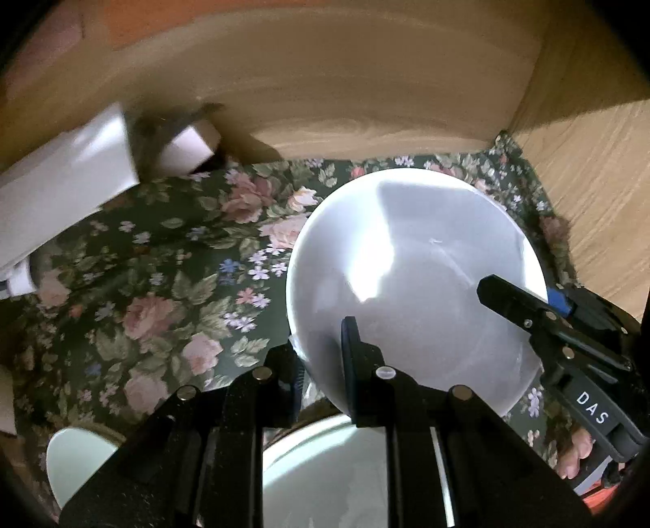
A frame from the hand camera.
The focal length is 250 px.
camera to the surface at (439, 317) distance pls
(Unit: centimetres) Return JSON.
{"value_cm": 14.8}
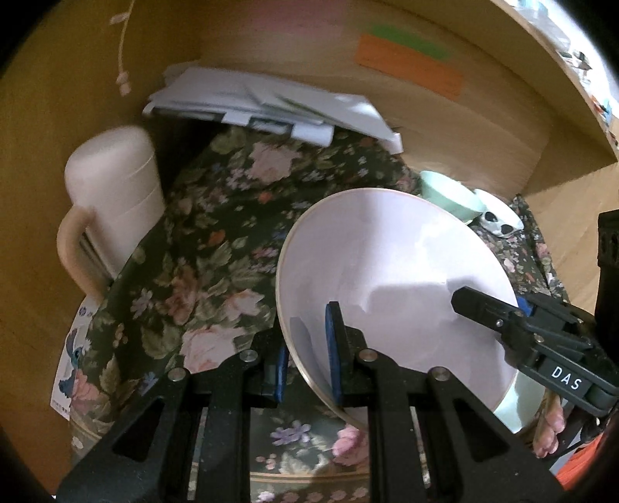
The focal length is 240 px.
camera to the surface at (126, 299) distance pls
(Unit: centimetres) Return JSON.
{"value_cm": 13.6}
